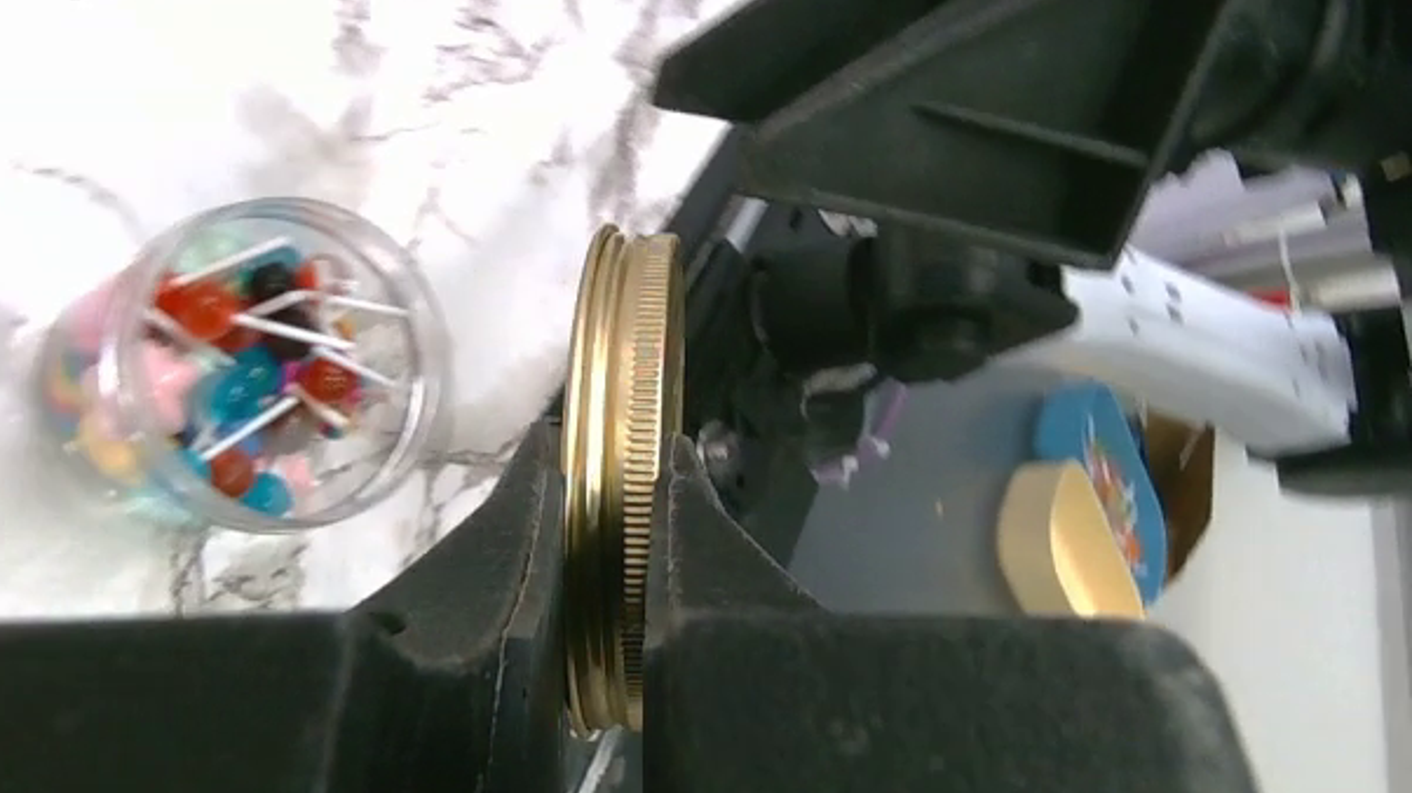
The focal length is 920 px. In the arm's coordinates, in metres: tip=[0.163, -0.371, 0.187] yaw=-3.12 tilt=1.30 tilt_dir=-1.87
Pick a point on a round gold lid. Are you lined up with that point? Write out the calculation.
Round gold lid: pixel (622, 404)
Where the gripper would land if it went straight down: (269, 510)
Error right in the image: about -0.022 m (measured in the arm's xy plane; from this camera angle, the point appears right of the landing spot)
Error up in the image: about 0.001 m
Image right, in the arm's axes = (cos(yaw), sin(yaw)) = (cos(-3.12), sin(-3.12)) = (-1.000, -0.022)
Image up, in the arm's axes = (-sin(yaw), cos(yaw)) = (0.022, -1.000)
Move = error right * image right + error up * image up = -0.022 * (-1.000, -0.022) + 0.001 * (0.022, -1.000) = (0.022, -0.001) m
Target = tip + move = (0.163, -0.371) + (0.022, -0.001) = (0.185, -0.372) m
Distance to move = sqrt(0.022^2 + (-0.001)^2) = 0.022 m
Lined up (within 0.02 m)? 0.022 >= 0.02, so no
